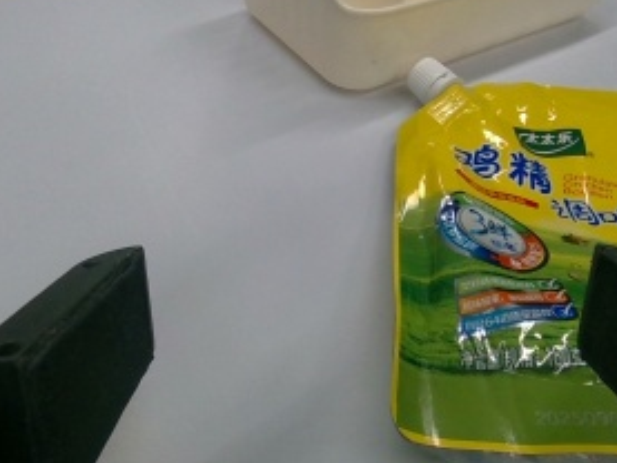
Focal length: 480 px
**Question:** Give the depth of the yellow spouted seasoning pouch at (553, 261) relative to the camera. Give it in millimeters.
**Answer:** 162 millimetres

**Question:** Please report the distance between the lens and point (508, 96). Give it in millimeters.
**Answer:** 247 millimetres

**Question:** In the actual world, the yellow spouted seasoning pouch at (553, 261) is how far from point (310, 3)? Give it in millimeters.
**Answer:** 164 millimetres

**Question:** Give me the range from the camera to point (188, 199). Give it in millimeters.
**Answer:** 210 millimetres

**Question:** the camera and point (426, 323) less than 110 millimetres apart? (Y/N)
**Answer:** N

